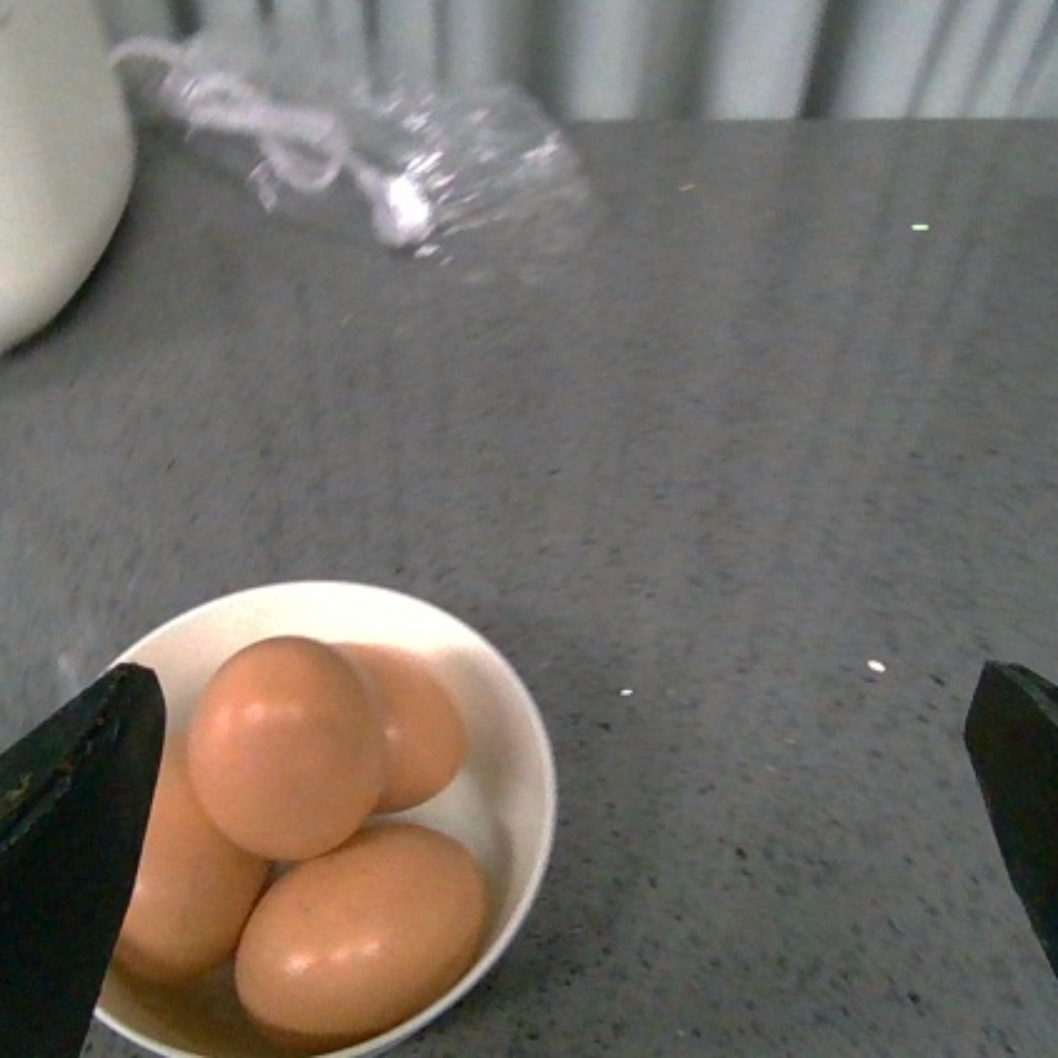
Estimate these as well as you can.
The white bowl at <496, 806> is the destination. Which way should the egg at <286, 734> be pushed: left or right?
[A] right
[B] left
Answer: A
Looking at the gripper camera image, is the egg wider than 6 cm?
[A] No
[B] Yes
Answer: A
